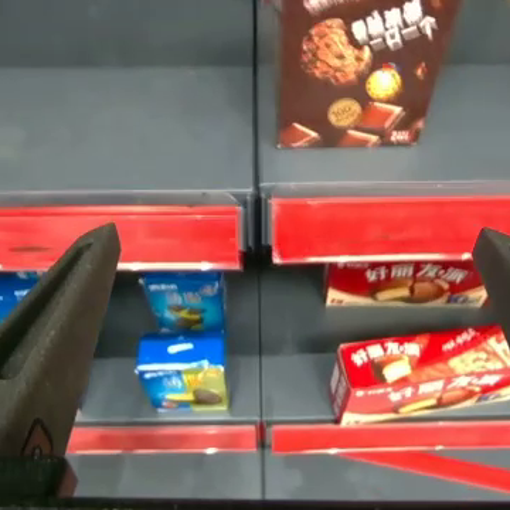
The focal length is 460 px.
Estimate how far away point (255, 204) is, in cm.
29.1
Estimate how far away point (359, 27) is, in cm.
24.6
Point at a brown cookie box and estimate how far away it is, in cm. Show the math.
Pixel: (360, 64)
Endpoints: (281, 74), (435, 74)
Size in the image = 435 - 281 = 154 px
Real size ≈ 9.4 cm
Distance = focal length · real size / size in the image = 460 · 9.4 / 154 = 28.1 cm
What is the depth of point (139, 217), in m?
0.28
